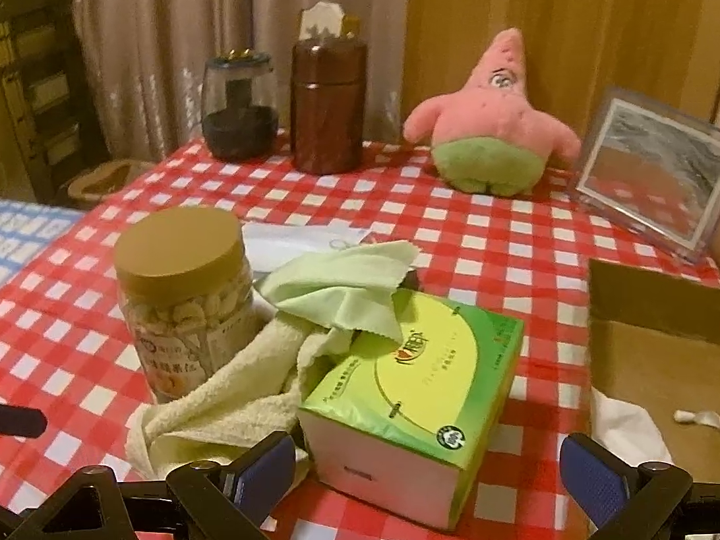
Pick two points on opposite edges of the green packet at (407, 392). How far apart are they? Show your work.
Physical size ≈ 14.1 cm
Endpoints: (365, 500), (444, 299)
Apparent size = √((444 - 365)² + (500 - 299)²) = 216 px
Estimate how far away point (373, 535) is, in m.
0.28
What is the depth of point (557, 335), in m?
0.44
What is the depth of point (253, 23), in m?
1.46
